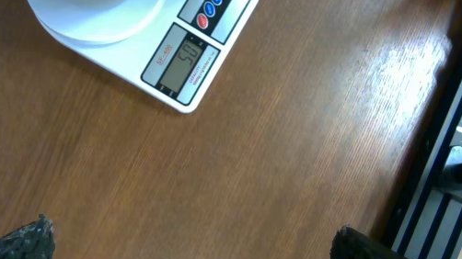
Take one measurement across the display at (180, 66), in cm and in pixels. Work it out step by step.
True size ≈ 5.2 cm
Edge pixels: (168, 88), (194, 44)
Size in the image = √((194 − 168)² + (88 − 44)²) = 51 px
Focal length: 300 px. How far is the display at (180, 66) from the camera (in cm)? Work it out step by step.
Distance = focal length × true size ÷ size in the image = 300 × 5.2 ÷ 51 = 30.6 cm
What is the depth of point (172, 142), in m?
0.31
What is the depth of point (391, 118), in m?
0.31
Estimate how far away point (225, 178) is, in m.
0.30
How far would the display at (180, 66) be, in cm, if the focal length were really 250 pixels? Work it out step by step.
Distance = focal length × true size ÷ size in the image = 250 × 5.2 ÷ 51 = 25.5 cm
